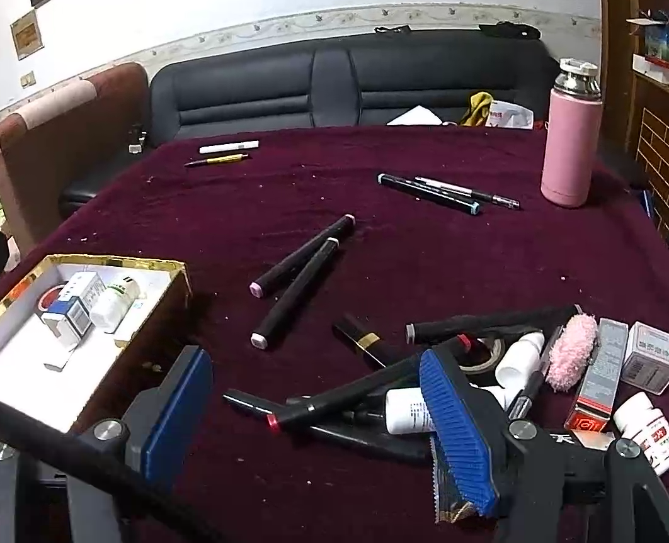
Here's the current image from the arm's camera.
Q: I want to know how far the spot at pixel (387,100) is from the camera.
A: 1364 mm
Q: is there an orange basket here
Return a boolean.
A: false
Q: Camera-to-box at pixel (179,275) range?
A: 334 mm
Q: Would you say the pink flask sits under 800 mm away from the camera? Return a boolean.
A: true
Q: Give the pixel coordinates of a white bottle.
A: (409,410)
